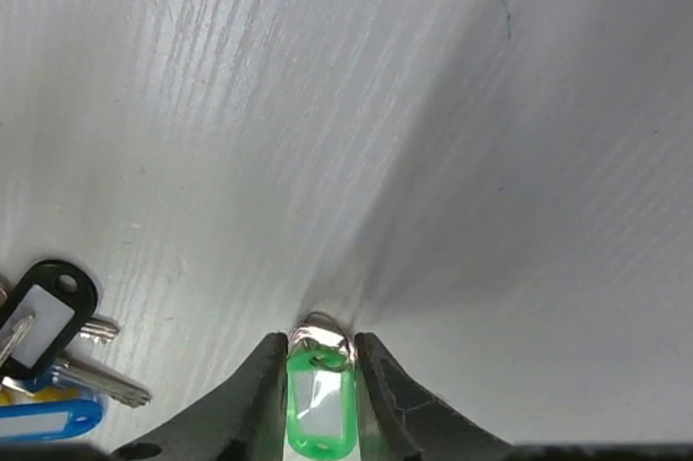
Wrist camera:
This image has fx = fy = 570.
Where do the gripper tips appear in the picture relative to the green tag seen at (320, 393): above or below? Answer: Above.
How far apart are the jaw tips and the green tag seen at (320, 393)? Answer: 0.026 metres.
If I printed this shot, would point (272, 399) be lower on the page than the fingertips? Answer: Yes.
